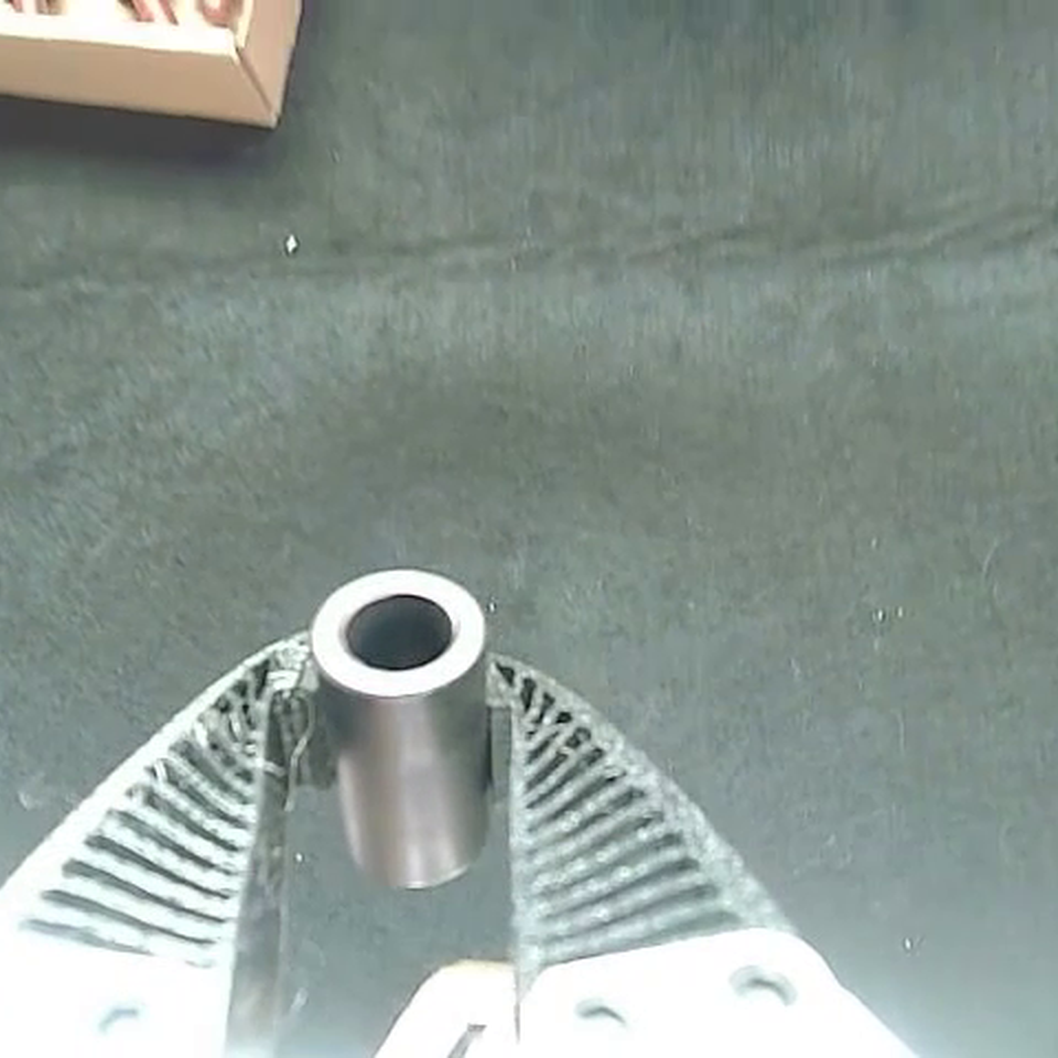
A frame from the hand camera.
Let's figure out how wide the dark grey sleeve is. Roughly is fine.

2cm

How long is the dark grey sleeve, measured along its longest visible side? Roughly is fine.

4cm

